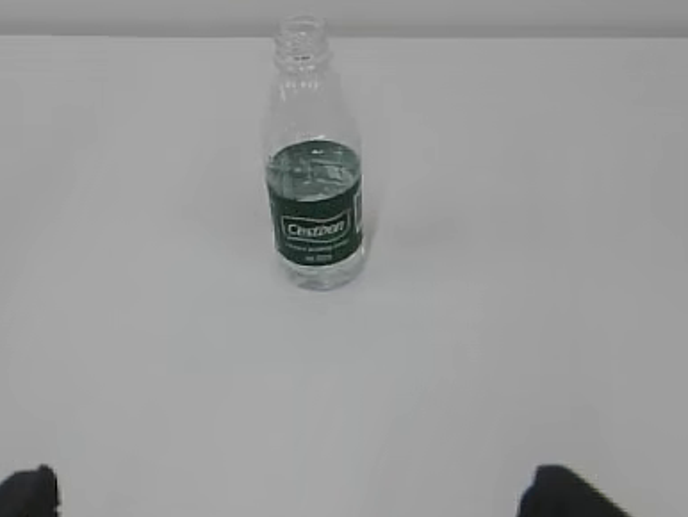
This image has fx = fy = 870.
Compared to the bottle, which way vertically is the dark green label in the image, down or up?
down
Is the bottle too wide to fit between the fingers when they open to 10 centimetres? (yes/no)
No.
